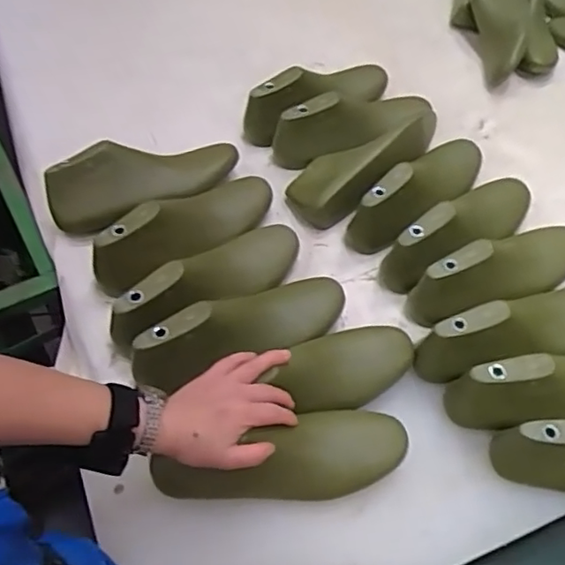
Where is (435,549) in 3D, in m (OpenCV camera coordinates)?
(0.153, 0.267, 0.601)

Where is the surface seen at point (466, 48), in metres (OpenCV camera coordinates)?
(0.329, -0.419, 1.075)

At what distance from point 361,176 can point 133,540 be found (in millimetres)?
512

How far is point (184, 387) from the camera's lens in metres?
0.564

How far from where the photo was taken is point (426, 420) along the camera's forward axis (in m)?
0.662

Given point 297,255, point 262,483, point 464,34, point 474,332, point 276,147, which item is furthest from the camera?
point 464,34

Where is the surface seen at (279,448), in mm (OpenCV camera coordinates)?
(-3, 159, 579)

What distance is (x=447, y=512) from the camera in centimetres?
61.9

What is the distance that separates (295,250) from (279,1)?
1.945 feet

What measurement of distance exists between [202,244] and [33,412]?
1.174ft

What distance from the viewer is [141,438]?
503 millimetres

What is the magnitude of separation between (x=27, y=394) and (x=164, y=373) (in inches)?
6.64

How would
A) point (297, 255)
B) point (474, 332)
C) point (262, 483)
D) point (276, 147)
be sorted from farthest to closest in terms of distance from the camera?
point (276, 147)
point (297, 255)
point (474, 332)
point (262, 483)

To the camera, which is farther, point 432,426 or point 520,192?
point 520,192

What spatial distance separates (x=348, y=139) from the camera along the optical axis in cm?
84.7

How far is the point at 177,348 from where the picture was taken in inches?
24.59

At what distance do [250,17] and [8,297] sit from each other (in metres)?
0.692

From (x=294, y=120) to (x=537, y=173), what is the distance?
393 mm

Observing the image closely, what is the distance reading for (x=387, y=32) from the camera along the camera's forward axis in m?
1.077

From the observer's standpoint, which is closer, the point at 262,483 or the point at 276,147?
the point at 262,483

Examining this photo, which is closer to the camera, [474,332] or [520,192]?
[474,332]

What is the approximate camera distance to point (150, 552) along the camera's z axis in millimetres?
602

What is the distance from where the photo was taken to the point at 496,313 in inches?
25.52
